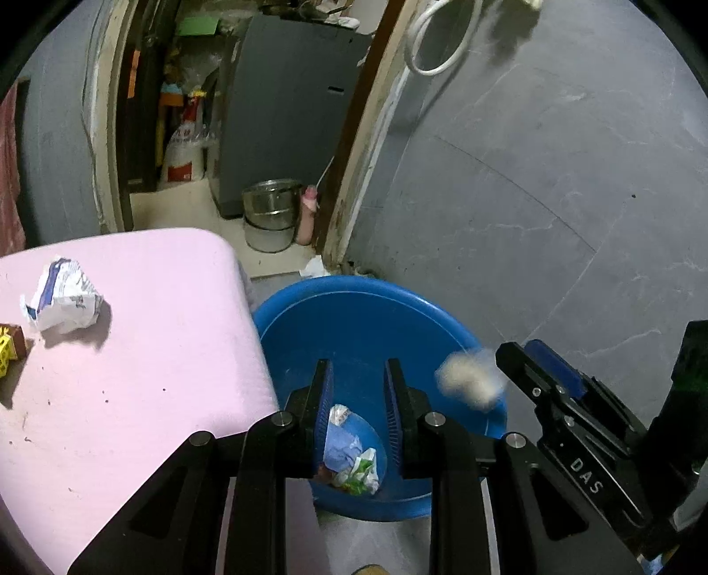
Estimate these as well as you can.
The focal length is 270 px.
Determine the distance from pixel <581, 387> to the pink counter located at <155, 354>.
Around 25.2 cm, point to point.
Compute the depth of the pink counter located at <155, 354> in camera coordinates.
Approximately 11.4 cm.
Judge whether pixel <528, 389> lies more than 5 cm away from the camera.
yes
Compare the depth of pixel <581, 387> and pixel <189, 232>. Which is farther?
Pixel <189, 232>, by depth.
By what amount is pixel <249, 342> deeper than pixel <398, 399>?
Looks like 5.2 cm.
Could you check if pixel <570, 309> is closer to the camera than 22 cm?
no
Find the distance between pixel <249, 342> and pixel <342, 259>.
The distance is about 83.8 cm.
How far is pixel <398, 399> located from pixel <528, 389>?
About 8.0 cm apart.
